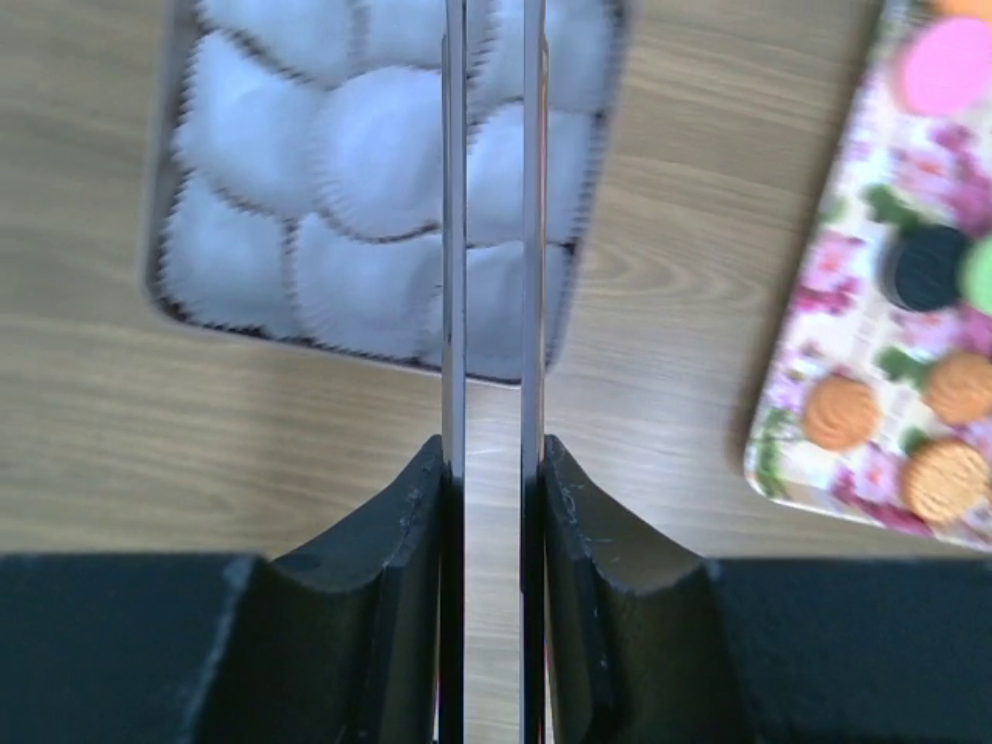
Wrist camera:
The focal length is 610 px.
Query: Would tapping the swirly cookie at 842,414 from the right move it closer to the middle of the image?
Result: yes
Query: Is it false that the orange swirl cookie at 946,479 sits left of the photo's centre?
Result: yes
